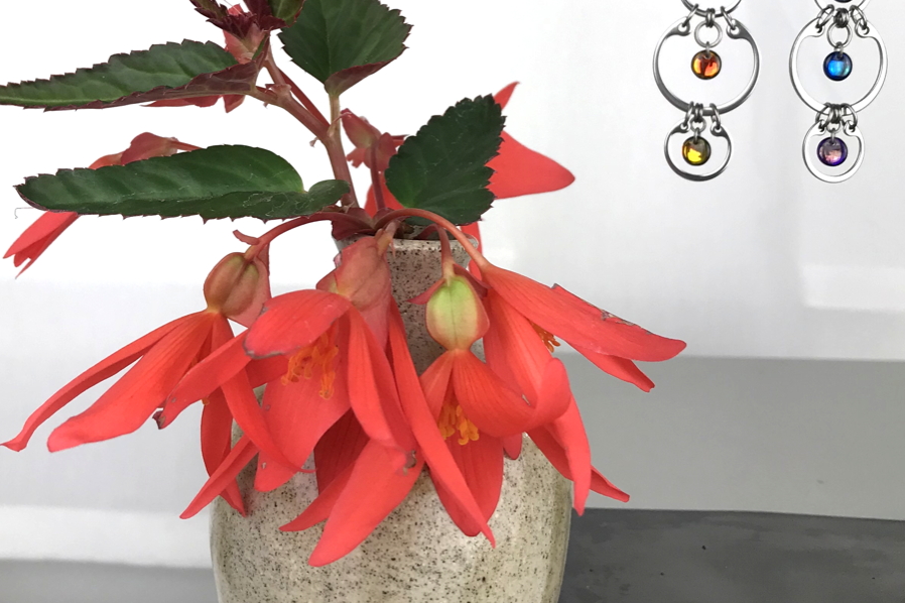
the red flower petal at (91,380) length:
4 centimetres
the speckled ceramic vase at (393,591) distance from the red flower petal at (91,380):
7 centimetres
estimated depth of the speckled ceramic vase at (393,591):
36 centimetres
